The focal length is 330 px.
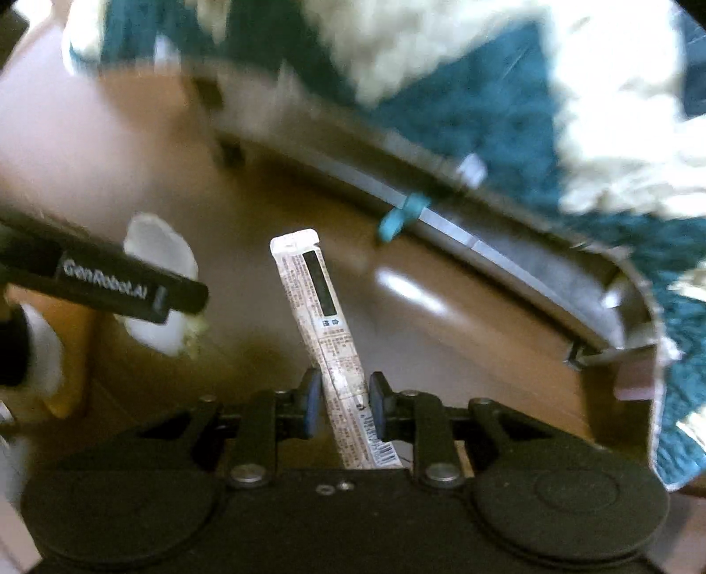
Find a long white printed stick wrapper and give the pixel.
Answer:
[327,327]

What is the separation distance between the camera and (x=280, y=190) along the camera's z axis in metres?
0.432

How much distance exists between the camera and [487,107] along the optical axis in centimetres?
17.3

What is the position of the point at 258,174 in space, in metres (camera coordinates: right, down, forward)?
(-0.133, -0.160, 0.437)

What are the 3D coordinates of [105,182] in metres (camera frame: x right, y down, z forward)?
(-0.422, -0.184, 0.428)

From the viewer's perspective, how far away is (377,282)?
0.405 metres

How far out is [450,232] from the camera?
348 millimetres

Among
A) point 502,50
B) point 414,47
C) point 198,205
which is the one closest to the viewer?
point 502,50

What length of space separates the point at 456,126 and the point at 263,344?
0.999ft

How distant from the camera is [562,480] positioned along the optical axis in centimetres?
4.6

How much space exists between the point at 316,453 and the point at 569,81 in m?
0.403

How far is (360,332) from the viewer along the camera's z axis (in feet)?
1.269

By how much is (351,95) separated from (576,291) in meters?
0.305

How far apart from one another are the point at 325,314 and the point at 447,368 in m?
0.280

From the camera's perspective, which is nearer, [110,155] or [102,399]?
[102,399]

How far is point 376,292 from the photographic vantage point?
402 millimetres

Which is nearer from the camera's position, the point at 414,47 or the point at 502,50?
the point at 502,50

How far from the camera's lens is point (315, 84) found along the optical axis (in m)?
0.238
